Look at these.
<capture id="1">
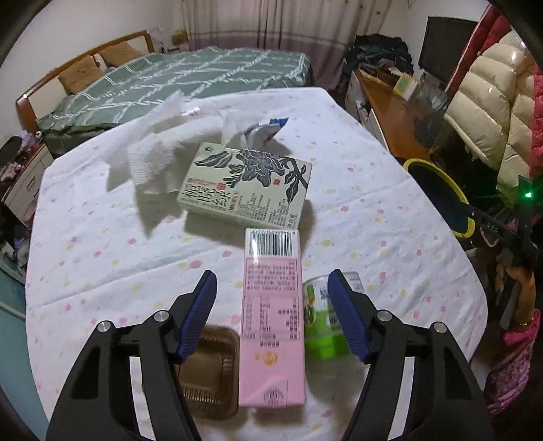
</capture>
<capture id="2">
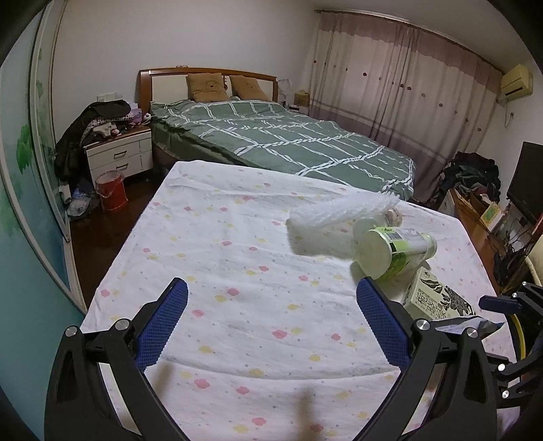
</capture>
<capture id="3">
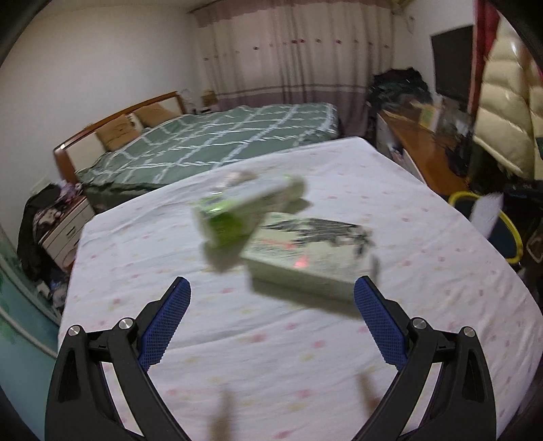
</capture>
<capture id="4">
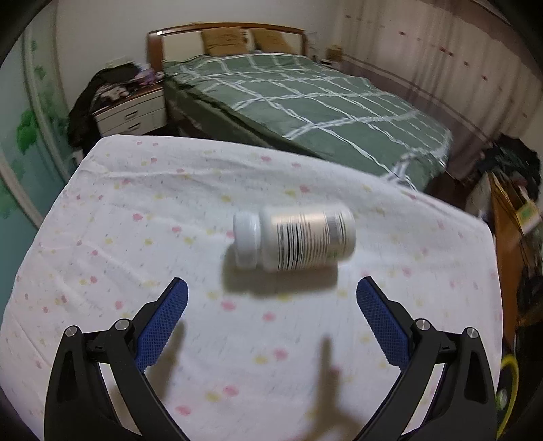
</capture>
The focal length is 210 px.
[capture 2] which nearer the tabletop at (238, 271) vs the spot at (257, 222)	the tabletop at (238, 271)
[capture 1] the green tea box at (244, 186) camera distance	18.8 centimeters
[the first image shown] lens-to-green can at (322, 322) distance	11.9 centimeters
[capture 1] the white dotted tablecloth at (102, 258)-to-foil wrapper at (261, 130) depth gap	8.0 centimeters
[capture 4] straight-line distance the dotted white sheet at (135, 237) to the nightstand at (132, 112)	166.7 centimeters
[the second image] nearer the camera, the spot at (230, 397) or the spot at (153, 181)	the spot at (230, 397)
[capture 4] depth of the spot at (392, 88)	192.4 centimeters
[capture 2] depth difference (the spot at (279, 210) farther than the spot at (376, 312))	20.4 centimeters
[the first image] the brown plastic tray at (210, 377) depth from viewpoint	12.6 centimeters
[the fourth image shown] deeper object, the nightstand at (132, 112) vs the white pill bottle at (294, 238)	the nightstand
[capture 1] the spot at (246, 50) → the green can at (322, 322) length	230.0 centimeters
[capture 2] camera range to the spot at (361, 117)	254.6 centimeters
